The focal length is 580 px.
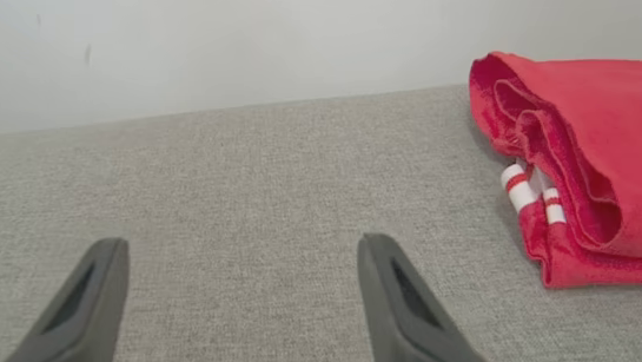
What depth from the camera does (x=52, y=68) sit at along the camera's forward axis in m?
0.50

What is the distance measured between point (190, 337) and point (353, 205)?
0.322 ft

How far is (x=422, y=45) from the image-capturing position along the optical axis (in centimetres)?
52.8

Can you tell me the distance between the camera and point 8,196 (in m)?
0.28

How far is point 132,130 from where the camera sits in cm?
35.5

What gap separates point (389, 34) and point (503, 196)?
29.3 centimetres

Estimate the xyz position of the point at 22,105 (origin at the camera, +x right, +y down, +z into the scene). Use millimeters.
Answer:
(-275, -71, 514)

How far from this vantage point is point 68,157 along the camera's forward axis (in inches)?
12.58

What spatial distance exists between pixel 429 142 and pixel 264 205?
0.332 feet

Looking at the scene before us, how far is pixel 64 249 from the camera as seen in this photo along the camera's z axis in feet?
0.77

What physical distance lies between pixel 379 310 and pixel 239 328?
110 millimetres

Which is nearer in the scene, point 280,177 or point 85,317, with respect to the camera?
point 85,317

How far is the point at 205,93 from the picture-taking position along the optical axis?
52.7 centimetres

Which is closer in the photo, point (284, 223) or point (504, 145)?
point (284, 223)

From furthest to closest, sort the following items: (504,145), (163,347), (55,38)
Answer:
(55,38), (504,145), (163,347)

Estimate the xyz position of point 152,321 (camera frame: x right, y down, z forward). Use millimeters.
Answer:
(-60, 49, 197)

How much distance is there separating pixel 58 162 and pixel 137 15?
220mm

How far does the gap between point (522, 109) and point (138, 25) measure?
1.122ft

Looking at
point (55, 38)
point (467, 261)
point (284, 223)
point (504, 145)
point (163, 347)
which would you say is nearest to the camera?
point (163, 347)

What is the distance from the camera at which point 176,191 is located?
0.896 feet

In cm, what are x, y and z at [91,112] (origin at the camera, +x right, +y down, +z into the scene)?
(-21.3, -6.4, 52.3)

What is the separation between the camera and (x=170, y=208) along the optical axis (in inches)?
10.20
